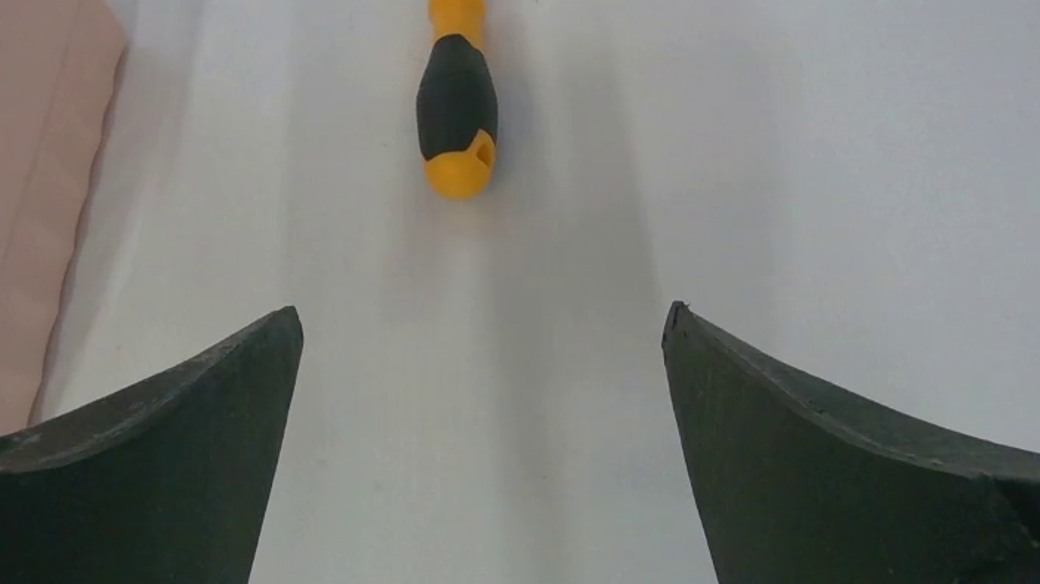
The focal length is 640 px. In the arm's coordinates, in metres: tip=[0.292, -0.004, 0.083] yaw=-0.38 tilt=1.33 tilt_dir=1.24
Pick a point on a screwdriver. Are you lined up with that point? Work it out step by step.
Screwdriver: at (454, 104)
Where the gripper would land if it went straight down: (526, 392)
Error right in the picture ≈ -0.018 m
Error up in the picture ≈ 0.099 m
Picture right, in the arm's axes = (cos(yaw), sin(yaw)) = (cos(-0.38), sin(-0.38)) = (0.929, -0.371)
Picture up, in the arm's axes = (-sin(yaw), cos(yaw)) = (0.371, 0.929)
Move = error right · picture right + error up · picture up = -0.018 · (0.929, -0.371) + 0.099 · (0.371, 0.929) = (0.020, 0.099) m
Goal = tip + move = (0.292, -0.004) + (0.020, 0.099) = (0.312, 0.095) m
Length of the move = √(0.020² + 0.099²) = 0.101 m
Lined up (within 0.02 m)? 0.101 ≥ 0.02, so no
